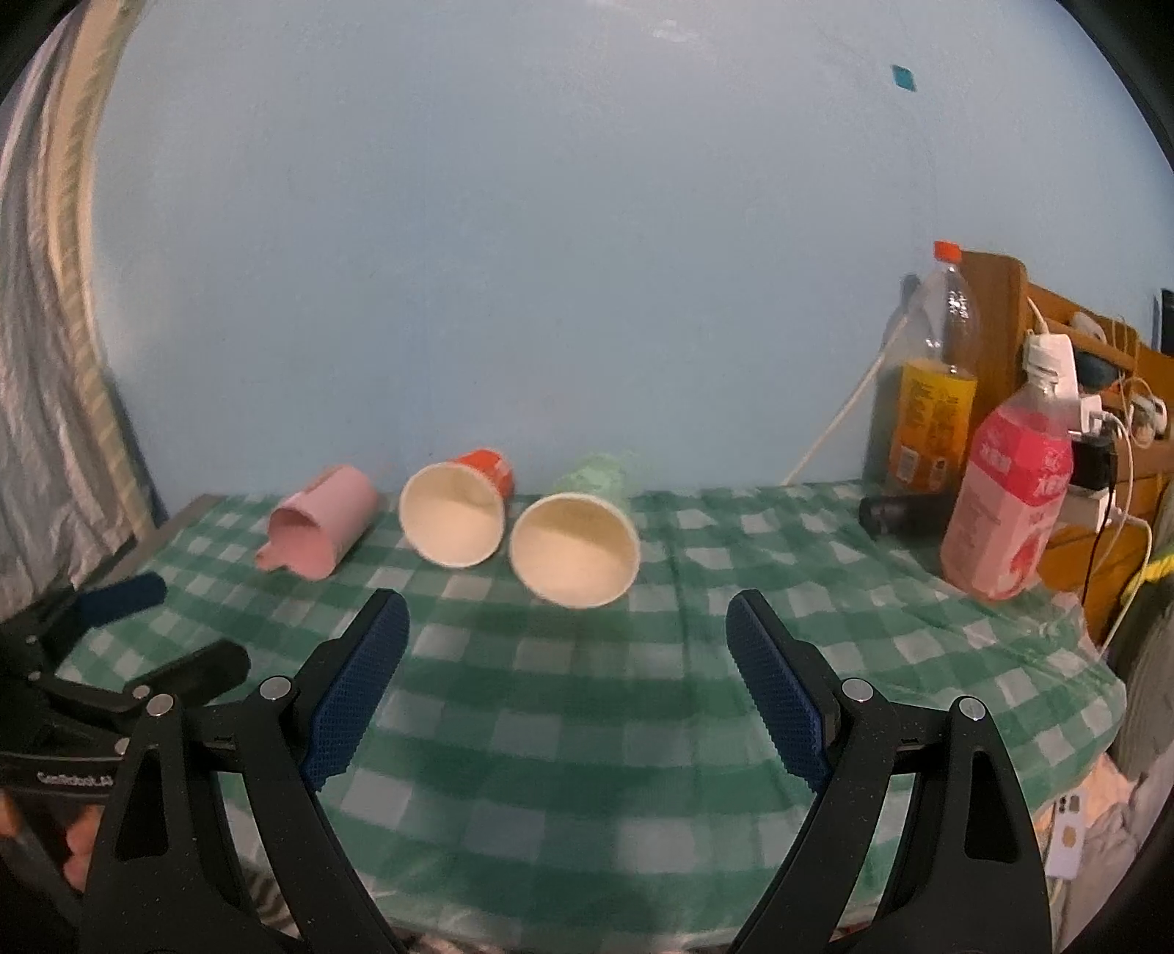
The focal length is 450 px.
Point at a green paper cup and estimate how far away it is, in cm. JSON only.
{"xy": [577, 541], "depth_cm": 34.0}
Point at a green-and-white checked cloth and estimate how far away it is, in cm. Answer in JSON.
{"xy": [556, 780], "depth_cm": 18.6}
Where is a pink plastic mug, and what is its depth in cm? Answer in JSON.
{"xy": [307, 538], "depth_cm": 36.6}
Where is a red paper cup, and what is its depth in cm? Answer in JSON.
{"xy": [450, 505], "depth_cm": 37.8}
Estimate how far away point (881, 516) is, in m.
0.329
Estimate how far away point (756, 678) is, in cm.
8.9
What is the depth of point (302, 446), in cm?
46.0
